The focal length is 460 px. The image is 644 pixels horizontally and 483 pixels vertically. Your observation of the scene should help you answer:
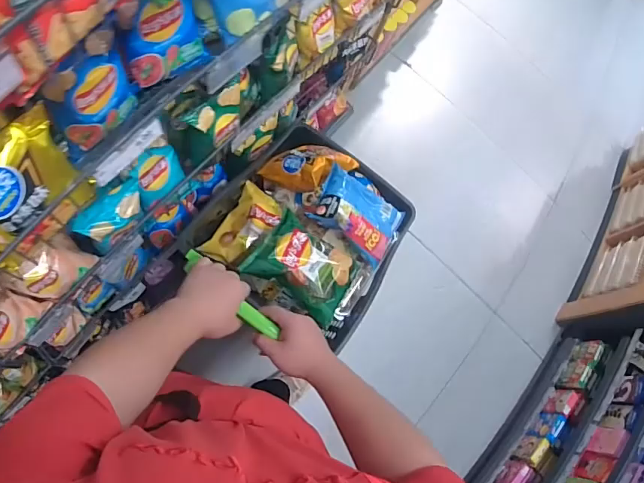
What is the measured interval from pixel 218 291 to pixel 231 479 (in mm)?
351

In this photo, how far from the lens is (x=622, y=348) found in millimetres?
1311

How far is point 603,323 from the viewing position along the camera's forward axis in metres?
1.46

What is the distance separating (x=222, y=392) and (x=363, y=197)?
22.73 inches

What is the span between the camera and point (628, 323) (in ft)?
4.43

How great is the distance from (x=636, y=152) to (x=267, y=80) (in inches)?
76.45

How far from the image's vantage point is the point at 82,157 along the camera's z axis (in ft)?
1.77

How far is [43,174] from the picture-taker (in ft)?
1.31

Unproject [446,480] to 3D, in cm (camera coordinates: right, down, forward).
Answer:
(13.8, 25.1, 43.1)

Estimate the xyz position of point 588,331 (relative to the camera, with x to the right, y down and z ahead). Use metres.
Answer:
(1.013, 0.346, 1.516)

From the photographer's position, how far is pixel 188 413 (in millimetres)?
445

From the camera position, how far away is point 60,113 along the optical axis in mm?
465

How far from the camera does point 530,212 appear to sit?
182.6 centimetres

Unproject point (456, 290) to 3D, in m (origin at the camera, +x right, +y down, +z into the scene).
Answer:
(0.491, 0.181, 1.637)

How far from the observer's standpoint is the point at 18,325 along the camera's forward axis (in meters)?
0.58
